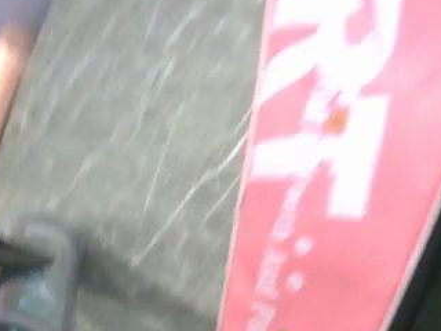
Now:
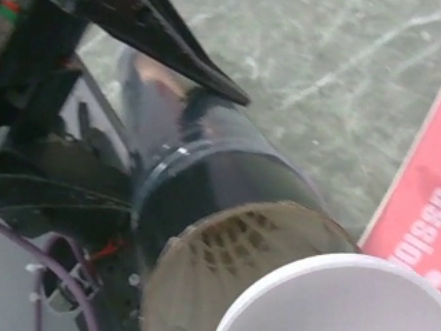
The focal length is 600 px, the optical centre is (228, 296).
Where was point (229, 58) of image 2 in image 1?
[83, 230]
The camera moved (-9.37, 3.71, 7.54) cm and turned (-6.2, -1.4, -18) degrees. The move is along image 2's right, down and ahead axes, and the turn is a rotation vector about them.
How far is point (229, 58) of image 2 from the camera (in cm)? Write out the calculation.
Same point in image 1: (83, 230)
Lens distortion: small
With the camera's turn undone = (83, 230) rotated by (6.2, 1.4, 18) degrees = (133, 124)
Disparity in x = 133 - 229 = -96 px
Pixels from centre = 133 - 228 = -95 px
Depth = (focal length × move right - pixels from centre × move ahead) / disparity = (600 × (-9.37) - (-95) × 7.54) / (-96) = (-5622 - (-716.3)) / (-96) = -4905.7 / (-96) = 51.1 cm
